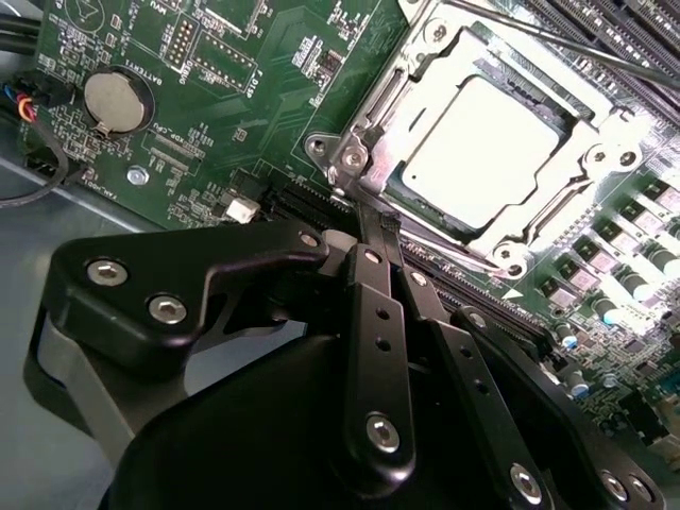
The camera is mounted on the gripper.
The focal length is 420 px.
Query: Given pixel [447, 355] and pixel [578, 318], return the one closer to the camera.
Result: Pixel [447, 355].
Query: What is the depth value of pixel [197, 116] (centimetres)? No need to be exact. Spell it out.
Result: Fifteen centimetres.
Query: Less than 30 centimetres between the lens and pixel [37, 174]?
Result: Yes.
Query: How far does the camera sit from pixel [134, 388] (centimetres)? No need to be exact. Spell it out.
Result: Seven centimetres.
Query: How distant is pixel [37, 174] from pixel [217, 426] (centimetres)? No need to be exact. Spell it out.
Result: Fourteen centimetres.
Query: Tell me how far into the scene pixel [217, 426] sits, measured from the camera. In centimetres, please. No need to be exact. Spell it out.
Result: Six centimetres.
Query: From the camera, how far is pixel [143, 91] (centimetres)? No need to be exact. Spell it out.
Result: Fourteen centimetres.
